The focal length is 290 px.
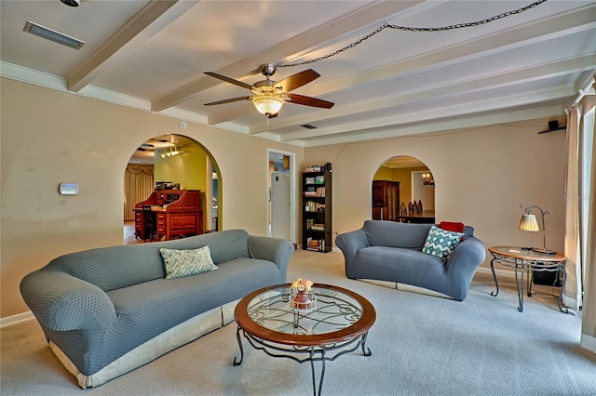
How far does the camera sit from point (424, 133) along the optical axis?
5305 millimetres

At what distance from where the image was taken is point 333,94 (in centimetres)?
360

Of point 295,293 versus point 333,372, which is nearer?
point 333,372

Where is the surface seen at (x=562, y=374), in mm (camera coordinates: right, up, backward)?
(1853, -1239, -2008)

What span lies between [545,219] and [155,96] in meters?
5.88

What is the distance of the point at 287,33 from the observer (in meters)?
2.30

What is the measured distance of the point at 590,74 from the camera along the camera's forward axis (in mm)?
2912

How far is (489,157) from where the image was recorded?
470cm

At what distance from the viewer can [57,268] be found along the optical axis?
2.31 meters

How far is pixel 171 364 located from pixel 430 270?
9.80 ft

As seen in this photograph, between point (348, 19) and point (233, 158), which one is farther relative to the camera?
point (233, 158)

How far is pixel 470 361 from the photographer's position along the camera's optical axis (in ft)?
7.09

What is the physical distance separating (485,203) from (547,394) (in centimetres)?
352

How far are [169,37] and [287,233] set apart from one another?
502cm

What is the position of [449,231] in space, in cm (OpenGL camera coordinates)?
(205, -46, -387)

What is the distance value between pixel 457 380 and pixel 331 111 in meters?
3.68

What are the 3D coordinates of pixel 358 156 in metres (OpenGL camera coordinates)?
(1.30, 0.89, -6.17)

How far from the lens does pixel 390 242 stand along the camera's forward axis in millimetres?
4496

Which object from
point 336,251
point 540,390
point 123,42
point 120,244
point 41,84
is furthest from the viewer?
point 336,251

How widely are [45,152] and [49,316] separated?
7.60 feet

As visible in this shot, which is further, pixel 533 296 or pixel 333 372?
pixel 533 296

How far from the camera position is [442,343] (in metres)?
2.43

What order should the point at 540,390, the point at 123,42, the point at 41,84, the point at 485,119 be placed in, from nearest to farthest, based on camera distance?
the point at 540,390 → the point at 123,42 → the point at 41,84 → the point at 485,119
